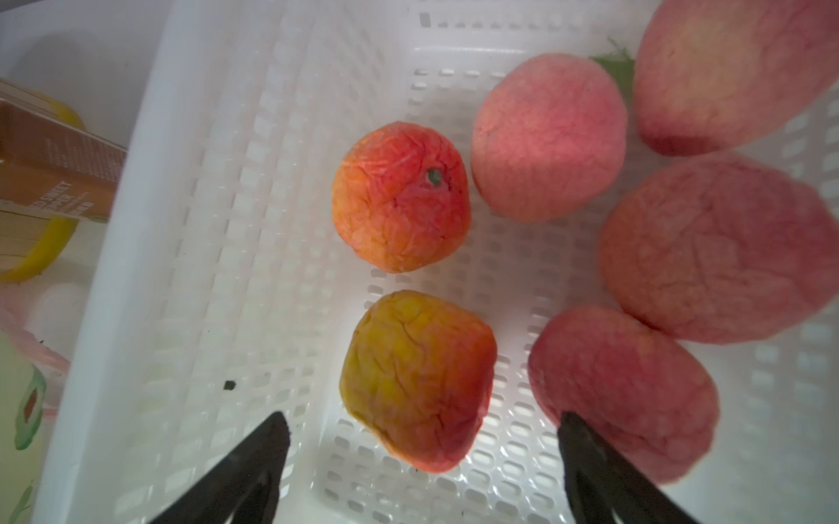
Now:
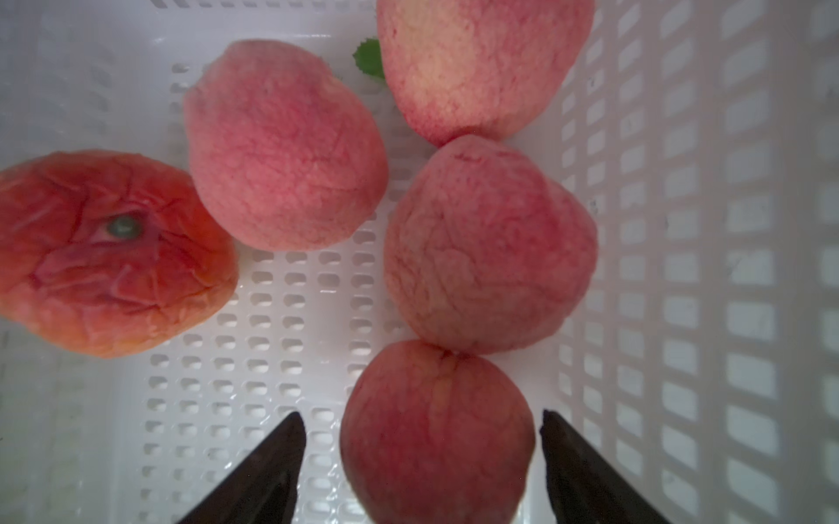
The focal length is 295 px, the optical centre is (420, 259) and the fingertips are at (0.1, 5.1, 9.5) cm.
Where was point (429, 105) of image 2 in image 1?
[684, 112]
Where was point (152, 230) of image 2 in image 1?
[446, 183]
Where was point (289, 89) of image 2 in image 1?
[603, 89]
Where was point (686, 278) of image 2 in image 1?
out of view
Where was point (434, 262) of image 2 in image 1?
[693, 242]
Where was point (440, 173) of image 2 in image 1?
[710, 174]
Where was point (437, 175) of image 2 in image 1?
[705, 176]
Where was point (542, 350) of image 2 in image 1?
[731, 348]
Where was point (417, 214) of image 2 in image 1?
[675, 202]
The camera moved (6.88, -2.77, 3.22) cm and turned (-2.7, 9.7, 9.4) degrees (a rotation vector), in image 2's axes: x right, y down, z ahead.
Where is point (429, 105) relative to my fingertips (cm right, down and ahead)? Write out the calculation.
Match in image 1: (684, 112)
Lens distortion: small
With the camera's turn undone = (684, 112) rotated by (2.7, -9.7, -9.4) degrees = (586, 79)
Parallax in x = 586 − 429 = 157 px
Pixels from centre = 586 − 420 = 166 px
Depth = (focal length × move right − pixels from centre × move ahead) ÷ parallax = (295 × 6.88 − 166 × 3.22) ÷ 157 = (2029.6 − 534.52) ÷ 157 = 1495.08 ÷ 157 = 9.5 cm
Right of the camera ≈ 0.3 cm
Down from the camera ≈ -4.6 cm
From the fingertips = (right, down, depth) − fingertips = (0.3, -4.6, 9.5) − (0.1, 5.1, 9.5) = (0.2, -9.7, 0.0) cm
Would the fingertips close on that exact spot? no
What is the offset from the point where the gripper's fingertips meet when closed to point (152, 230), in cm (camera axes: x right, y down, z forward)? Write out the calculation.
Match in image 1: (446, 183)
Lens distortion: small
With the camera's turn undone = (446, 183) rotated by (2.7, -9.7, -9.4) degrees = (382, 169)
Parallax in x = 382 − 152 = 230 px
Pixels from centre = 382 − 420 = -38 px
Depth = (focal length × move right − pixels from centre × move ahead) ÷ parallax = (295 × 6.88 − (-38) × 3.22) ÷ 230 = (2029.6 − (-122.36)) ÷ 230 = 2151.96 ÷ 230 = 9.4 cm
Right of the camera = (x − centre x) × depth ÷ focal length = (152 − 420) × 9.4 ÷ 295 = -8.5 cm
Down from the camera = (y − centre y) × depth ÷ focal length = (230 − 259) × 9.4 ÷ 295 = -0.9 cm
From the fingertips = (right, down, depth) − fingertips = (-8.5, -0.9, 9.4) − (0.1, 5.1, 9.5) = (-8.6, -6.0, -0.1) cm
Would the fingertips close on that exact spot? no
